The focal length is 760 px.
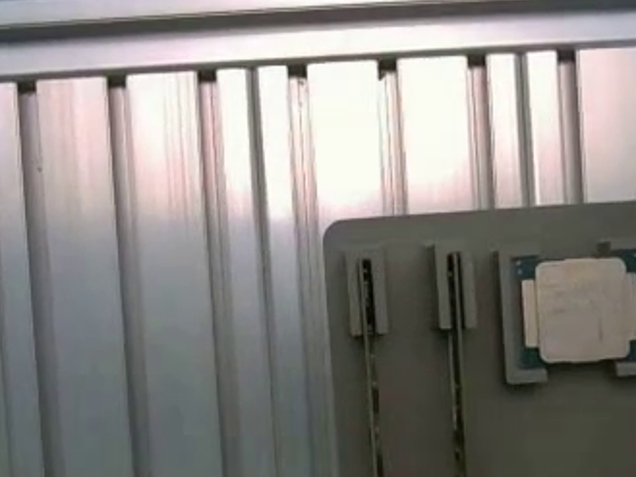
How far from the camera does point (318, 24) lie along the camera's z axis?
1.148 ft

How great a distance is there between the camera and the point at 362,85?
1.140 ft

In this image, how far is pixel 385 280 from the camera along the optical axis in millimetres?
330

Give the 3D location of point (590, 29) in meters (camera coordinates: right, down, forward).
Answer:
(0.122, -0.093, 0.347)

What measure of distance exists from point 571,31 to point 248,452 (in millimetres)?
237

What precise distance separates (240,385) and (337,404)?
44 millimetres

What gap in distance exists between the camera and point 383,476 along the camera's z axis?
1.048 feet

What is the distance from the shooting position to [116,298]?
13.39 inches

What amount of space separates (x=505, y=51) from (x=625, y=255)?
0.106m

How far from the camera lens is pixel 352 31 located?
1.145 ft

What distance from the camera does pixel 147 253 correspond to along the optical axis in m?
0.342

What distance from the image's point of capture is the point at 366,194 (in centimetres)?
34.2

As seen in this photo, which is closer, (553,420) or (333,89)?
(553,420)

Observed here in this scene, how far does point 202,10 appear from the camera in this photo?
34.9 centimetres

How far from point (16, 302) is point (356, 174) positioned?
0.530ft

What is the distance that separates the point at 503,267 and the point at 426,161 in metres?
0.060

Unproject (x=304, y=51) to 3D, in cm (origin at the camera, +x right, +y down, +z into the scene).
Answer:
(-0.6, -8.2, 34.9)

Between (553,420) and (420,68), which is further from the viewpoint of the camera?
(420,68)

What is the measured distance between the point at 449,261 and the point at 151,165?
13.9cm

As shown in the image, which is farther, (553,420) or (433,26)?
(433,26)

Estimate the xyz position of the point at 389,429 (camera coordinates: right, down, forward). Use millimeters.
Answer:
(31, 83, 323)
